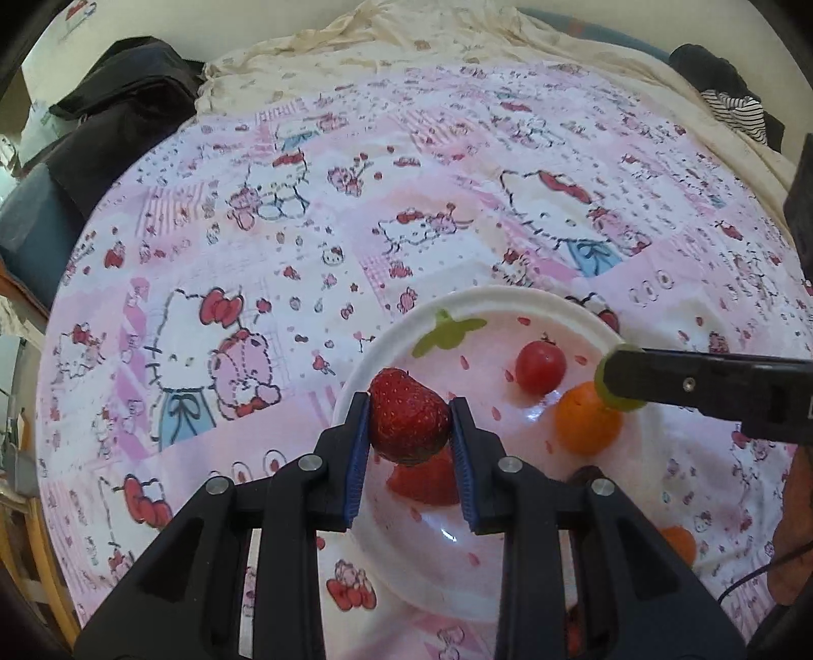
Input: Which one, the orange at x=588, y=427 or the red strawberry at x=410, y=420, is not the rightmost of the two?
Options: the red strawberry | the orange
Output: the red strawberry
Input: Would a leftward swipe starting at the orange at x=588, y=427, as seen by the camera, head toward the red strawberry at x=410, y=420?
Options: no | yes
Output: yes
